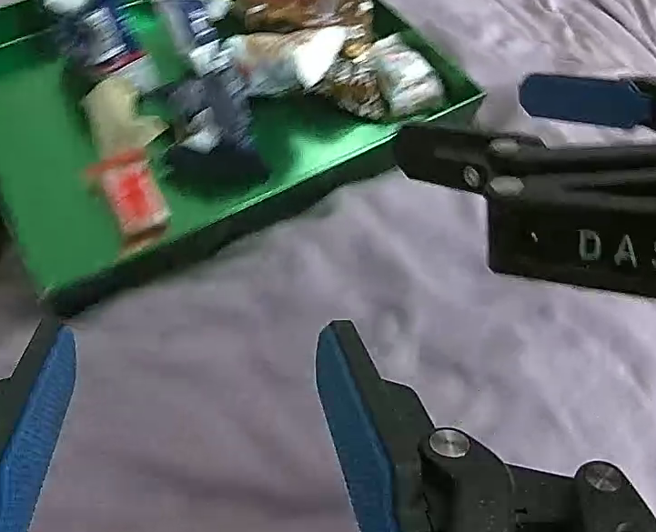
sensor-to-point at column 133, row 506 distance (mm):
181
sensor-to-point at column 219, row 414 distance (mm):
212
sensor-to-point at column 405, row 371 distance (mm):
245
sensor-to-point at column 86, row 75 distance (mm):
292
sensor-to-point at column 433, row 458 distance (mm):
81
